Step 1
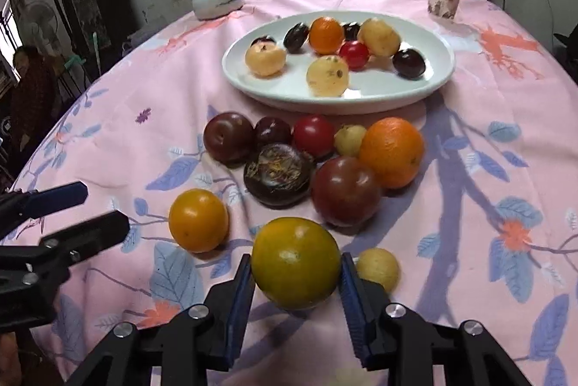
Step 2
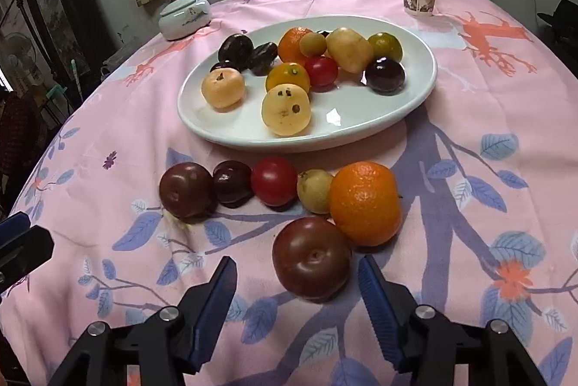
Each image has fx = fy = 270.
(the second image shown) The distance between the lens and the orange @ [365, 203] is 5 inches.
